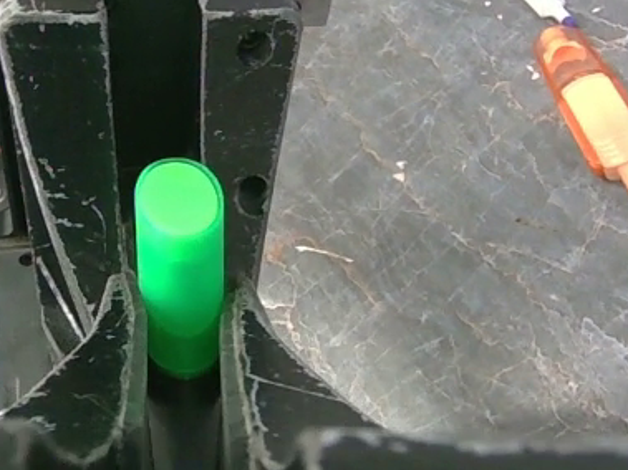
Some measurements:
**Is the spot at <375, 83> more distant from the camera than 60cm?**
no

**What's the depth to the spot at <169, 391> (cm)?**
13.1cm

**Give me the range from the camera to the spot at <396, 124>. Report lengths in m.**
0.382m

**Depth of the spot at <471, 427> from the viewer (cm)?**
29.3cm

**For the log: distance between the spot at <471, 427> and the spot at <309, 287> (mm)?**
102mm

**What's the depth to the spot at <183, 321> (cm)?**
12.4cm

